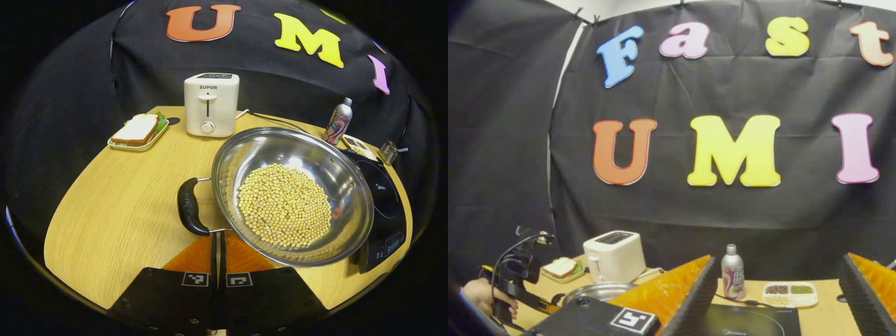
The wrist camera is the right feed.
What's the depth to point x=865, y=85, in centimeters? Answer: 72.5 cm
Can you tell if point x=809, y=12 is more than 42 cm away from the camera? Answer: yes
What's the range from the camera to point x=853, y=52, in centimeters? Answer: 75.8 cm
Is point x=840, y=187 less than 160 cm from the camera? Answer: yes
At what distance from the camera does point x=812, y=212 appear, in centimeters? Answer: 77.1 cm
